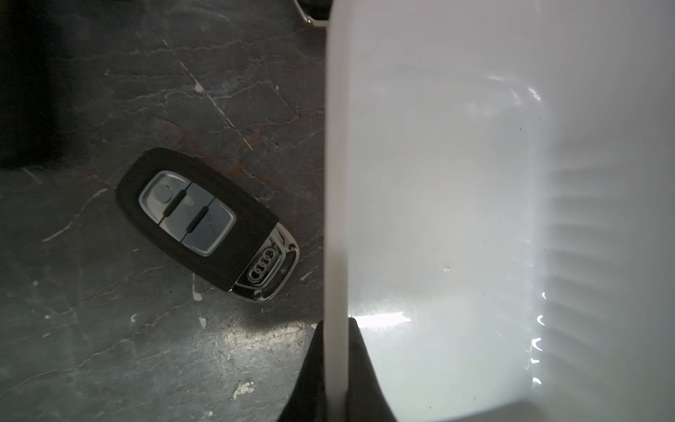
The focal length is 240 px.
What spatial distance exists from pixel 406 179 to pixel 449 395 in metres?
0.117

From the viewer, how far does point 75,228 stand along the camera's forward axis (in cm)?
10.5

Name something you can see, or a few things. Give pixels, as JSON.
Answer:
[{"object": "four-ring badge", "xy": [262, 266]}]

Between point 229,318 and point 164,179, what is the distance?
0.227 ft

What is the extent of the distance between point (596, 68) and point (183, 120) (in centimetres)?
19.2

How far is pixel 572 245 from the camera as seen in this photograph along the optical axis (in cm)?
12.7

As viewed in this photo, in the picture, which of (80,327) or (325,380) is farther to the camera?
(80,327)

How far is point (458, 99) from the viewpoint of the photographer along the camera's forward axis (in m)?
0.123

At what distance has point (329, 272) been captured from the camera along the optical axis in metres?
0.061

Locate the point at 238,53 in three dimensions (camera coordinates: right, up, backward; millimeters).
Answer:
(-48, 68, -116)

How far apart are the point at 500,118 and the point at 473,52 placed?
0.117 feet

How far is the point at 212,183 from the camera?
10.3cm

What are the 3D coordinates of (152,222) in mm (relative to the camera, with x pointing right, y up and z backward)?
(-78, -8, -101)

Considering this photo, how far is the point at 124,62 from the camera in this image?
107 mm

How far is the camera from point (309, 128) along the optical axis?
0.123 metres

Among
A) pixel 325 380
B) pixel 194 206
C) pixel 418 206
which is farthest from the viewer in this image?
pixel 418 206

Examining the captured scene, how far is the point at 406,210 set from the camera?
0.121m

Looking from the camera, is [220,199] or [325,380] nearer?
[325,380]
